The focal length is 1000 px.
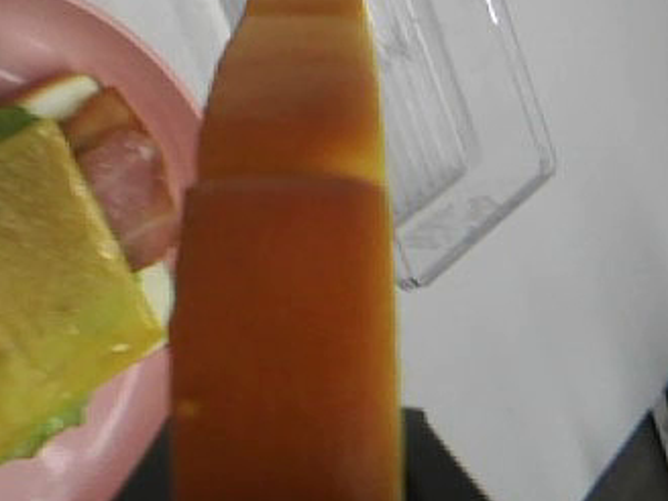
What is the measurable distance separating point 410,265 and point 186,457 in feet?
1.195

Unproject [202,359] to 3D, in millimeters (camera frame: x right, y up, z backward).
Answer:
(-10, -9, -78)

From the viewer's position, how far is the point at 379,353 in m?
0.079

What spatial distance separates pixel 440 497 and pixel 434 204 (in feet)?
1.396

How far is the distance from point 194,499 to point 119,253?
10.39 inches

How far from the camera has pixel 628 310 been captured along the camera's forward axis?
0.665 meters

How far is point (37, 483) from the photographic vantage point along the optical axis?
0.346 meters

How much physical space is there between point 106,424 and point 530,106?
0.276 meters

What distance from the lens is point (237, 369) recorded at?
7.8 centimetres

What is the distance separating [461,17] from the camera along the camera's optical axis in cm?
54.5

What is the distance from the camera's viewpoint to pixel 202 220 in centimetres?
8.1

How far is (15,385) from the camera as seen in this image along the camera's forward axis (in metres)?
0.308

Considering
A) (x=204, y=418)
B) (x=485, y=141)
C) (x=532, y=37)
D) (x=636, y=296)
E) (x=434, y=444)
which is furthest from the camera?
(x=636, y=296)

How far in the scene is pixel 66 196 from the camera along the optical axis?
0.321 m

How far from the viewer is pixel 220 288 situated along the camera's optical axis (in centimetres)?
7.9

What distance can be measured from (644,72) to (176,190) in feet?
1.401

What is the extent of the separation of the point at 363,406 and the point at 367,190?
0.70 inches

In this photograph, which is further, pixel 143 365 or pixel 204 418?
pixel 143 365

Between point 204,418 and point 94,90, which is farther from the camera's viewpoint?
point 94,90

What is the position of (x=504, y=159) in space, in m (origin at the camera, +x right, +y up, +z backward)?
(0.092, 0.049, -0.550)

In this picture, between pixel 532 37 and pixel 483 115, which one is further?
pixel 532 37

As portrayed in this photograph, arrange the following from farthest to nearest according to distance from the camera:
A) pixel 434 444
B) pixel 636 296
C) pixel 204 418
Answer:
pixel 636 296
pixel 434 444
pixel 204 418

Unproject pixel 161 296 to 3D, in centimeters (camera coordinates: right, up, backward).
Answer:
(-6.3, -1.7, -36.7)
